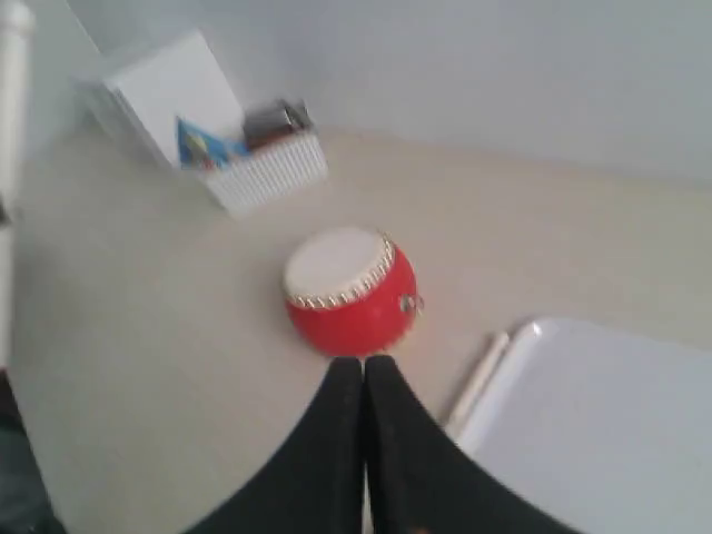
Where in the image do you see the drum, and how far from the camera (in cm)? Answer: (350, 292), 50.8 centimetres
How far back from the lens is the white basket? Answer: About 89.0 centimetres.
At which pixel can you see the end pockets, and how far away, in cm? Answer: No end pockets in view, so I can't say.
From the viewpoint of this shot, is the point at (46, 293) under 220 centimetres away? Answer: Yep.
